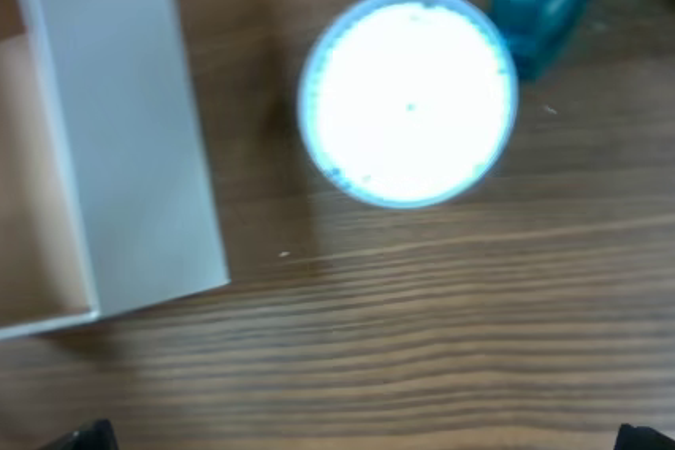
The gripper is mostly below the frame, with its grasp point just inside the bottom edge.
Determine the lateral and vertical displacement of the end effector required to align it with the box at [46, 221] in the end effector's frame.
21.8 cm to the left, then 4.5 cm down
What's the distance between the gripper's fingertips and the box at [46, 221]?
Approx. 32.7 cm
